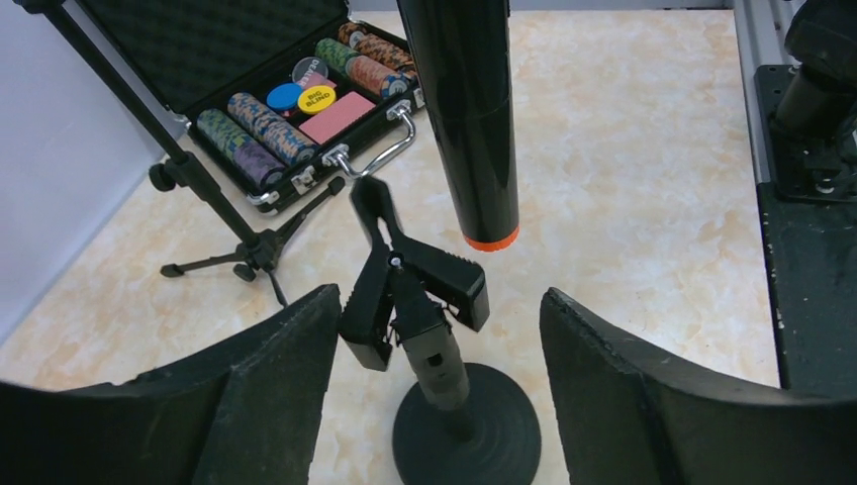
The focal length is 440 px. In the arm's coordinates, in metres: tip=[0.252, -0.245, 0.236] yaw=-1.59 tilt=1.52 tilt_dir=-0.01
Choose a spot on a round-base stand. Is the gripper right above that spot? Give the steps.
Round-base stand: pixel (495, 459)
Where the gripper would land: (435, 299)
Offset right in the image ≈ 0.000 m
Offset up in the image ≈ -0.012 m
Image right, in the arm's axes = (cos(yaw), sin(yaw)) = (cos(-1.59), sin(-1.59)) = (-0.019, -1.000)
Image up, in the arm's axes = (-sin(yaw), cos(yaw)) = (1.000, -0.019)
Move = offset right × image right + offset up × image up = 0.000 × (-0.019, -1.000) + (-0.012) × (1.000, -0.019) = (-0.012, 0.000) m
Target = tip + move = (0.252, -0.245) + (-0.012, 0.000) = (0.240, -0.245) m
Distance to move = √((-0.012)² + 0.000²) = 0.012 m
Lined up (within 0.02 m)? 0.012 < 0.02, so yes
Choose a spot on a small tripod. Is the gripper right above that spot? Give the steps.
Small tripod: pixel (183, 172)
Where the gripper would land: (435, 299)
Offset right in the image ≈ -0.204 m
Offset up in the image ≈ 0.161 m
Image right, in the arm's axes = (cos(yaw), sin(yaw)) = (cos(-1.59), sin(-1.59)) = (-0.019, -1.000)
Image up, in the arm's axes = (-sin(yaw), cos(yaw)) = (1.000, -0.019)
Move = offset right × image right + offset up × image up = -0.204 × (-0.019, -1.000) + 0.161 × (1.000, -0.019) = (0.165, 0.201) m
Target = tip + move = (0.252, -0.245) + (0.165, 0.201) = (0.417, -0.044) m
Distance to move = √(0.165² + 0.201²) = 0.260 m
Lined up (within 0.02 m)? 0.260 ≥ 0.02, so no
